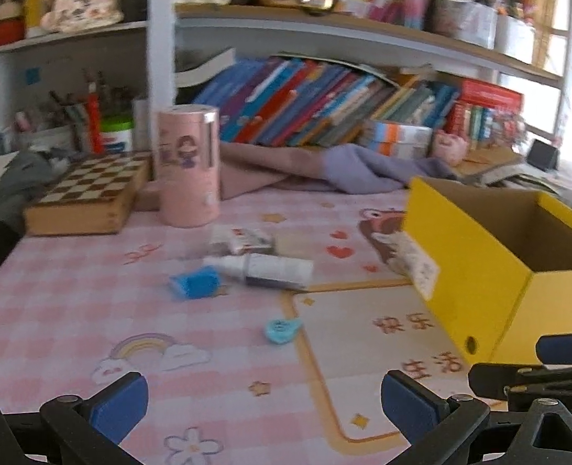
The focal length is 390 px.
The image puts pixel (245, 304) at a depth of 15.6 inches.
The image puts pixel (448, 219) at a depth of 15.1 inches.
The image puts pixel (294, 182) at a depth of 28.3 inches.
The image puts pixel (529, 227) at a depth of 20.4 inches.
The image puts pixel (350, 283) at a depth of 17.6 inches.
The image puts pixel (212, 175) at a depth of 20.9 inches.
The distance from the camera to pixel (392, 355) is 13.5 inches.
